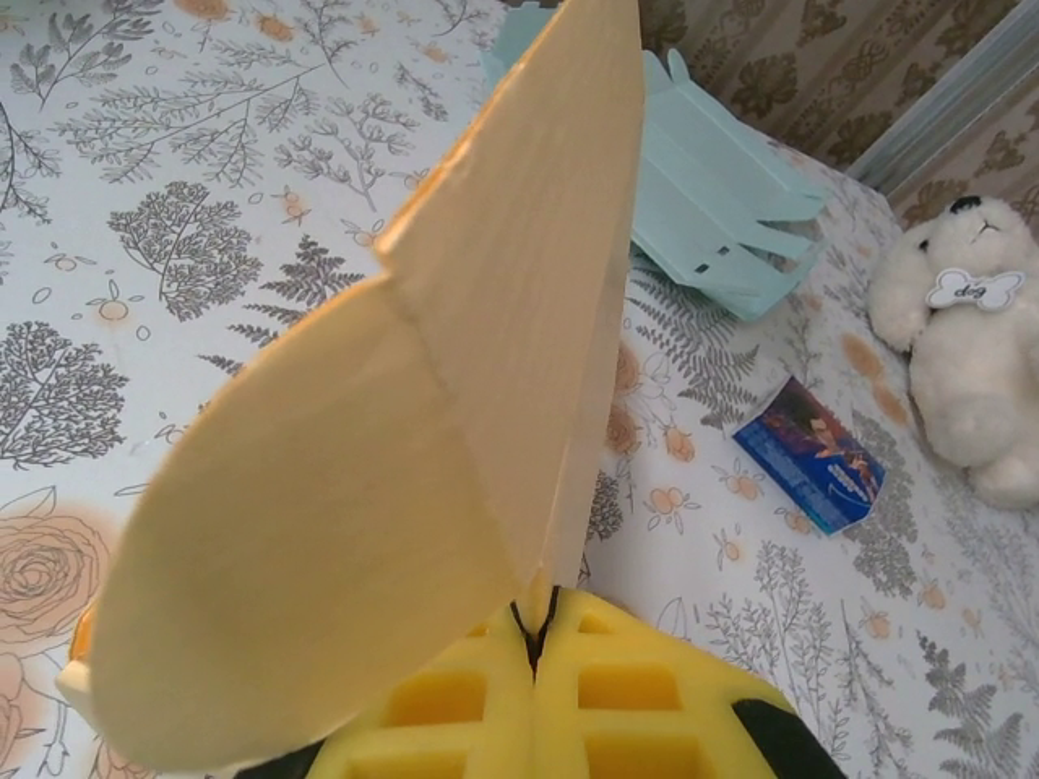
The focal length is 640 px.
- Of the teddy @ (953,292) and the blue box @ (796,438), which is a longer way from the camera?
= teddy
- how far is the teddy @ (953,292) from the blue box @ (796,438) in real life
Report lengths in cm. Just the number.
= 21.4
